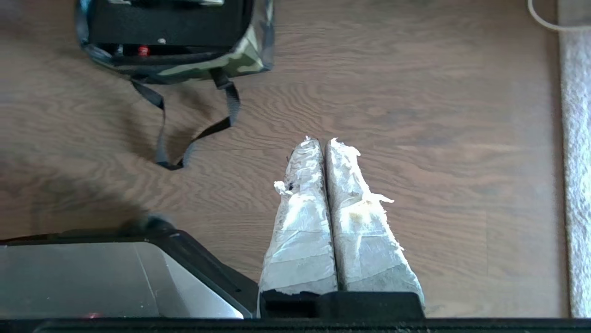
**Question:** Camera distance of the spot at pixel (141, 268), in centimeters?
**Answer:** about 37.6 centimeters

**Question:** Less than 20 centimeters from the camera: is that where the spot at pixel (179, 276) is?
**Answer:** no

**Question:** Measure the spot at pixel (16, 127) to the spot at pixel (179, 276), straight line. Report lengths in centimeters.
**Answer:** about 61.4 centimeters

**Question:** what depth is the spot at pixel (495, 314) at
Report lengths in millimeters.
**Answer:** about 578 millimeters

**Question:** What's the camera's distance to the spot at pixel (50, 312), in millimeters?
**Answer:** about 393 millimeters

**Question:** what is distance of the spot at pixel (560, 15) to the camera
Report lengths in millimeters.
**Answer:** about 569 millimeters

